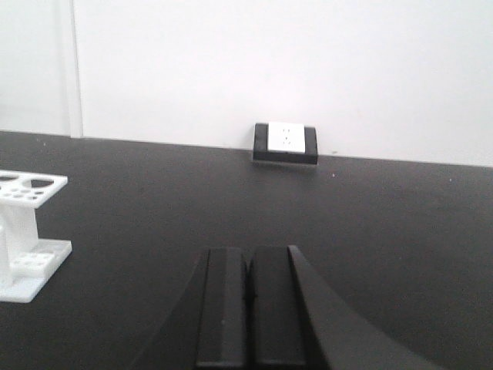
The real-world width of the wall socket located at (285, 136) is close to 8.4 cm.
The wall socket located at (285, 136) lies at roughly 86.5 cm from the camera.
